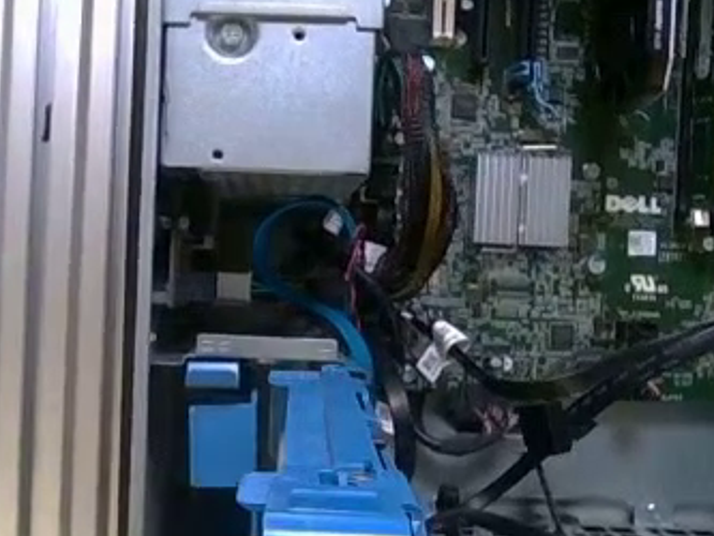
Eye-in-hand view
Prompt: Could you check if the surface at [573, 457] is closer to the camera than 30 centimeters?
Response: no

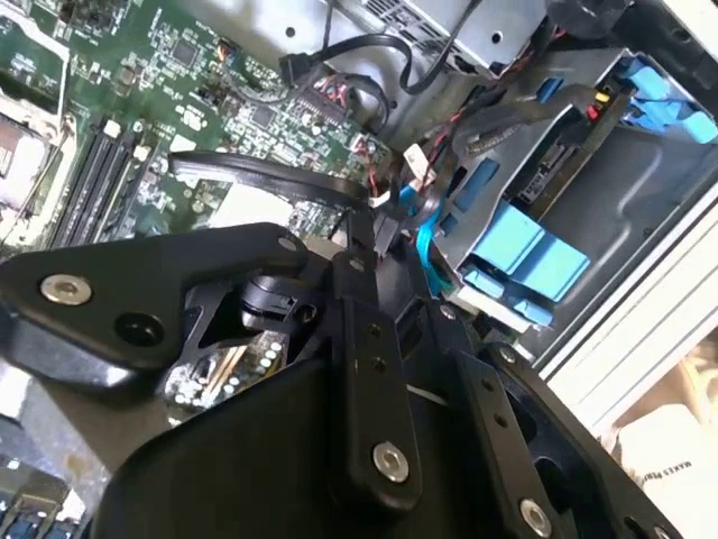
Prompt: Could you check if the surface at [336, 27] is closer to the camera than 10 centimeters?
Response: no

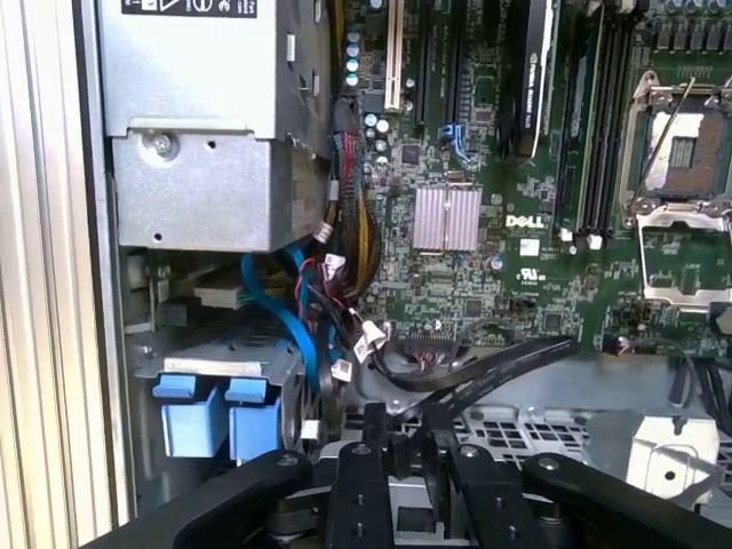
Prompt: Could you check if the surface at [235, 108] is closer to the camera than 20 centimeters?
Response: yes

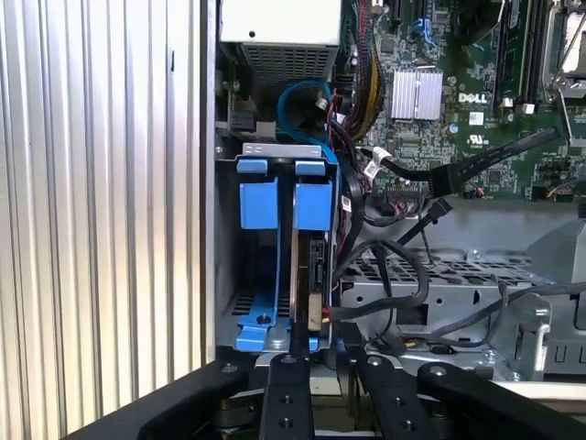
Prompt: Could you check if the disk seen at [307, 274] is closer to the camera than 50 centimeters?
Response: yes

